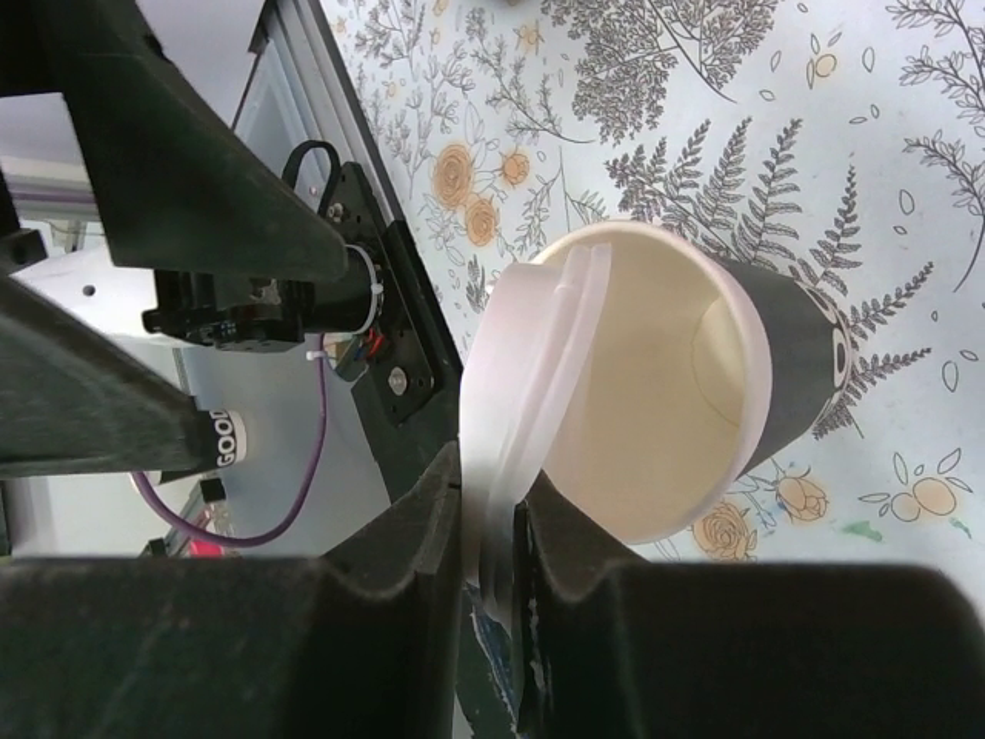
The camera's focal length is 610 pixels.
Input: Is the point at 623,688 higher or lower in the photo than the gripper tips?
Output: lower
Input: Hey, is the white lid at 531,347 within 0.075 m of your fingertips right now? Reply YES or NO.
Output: YES
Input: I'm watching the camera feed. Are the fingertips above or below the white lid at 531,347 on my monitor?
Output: below
